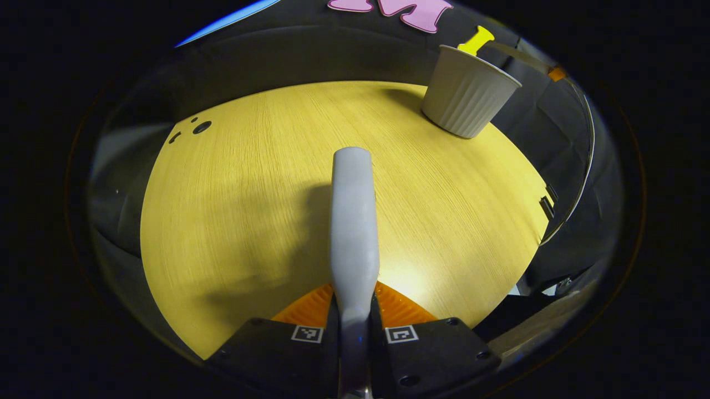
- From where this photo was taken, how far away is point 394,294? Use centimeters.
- 11.4 cm
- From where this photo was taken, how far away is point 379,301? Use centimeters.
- 10.7 cm
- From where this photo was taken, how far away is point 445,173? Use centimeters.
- 28.0 cm
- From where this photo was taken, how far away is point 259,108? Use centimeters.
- 29.9 cm
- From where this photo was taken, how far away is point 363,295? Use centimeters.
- 9.7 cm
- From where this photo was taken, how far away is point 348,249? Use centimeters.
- 10.7 cm
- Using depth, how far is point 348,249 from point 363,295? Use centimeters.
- 3.6 cm
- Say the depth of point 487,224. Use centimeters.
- 24.2 cm
